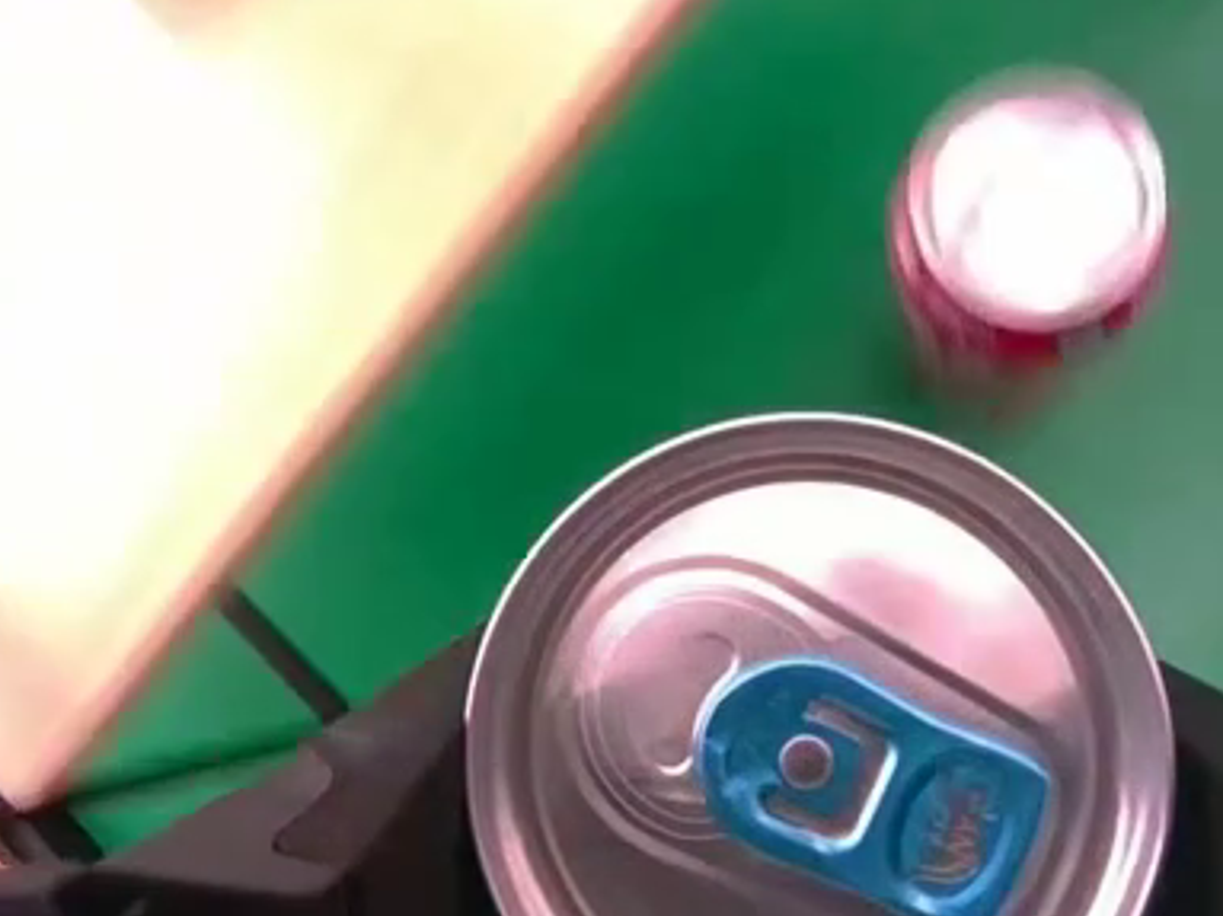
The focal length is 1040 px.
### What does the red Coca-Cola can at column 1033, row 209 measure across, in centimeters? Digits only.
6.3

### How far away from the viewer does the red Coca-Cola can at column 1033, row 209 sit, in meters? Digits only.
0.229

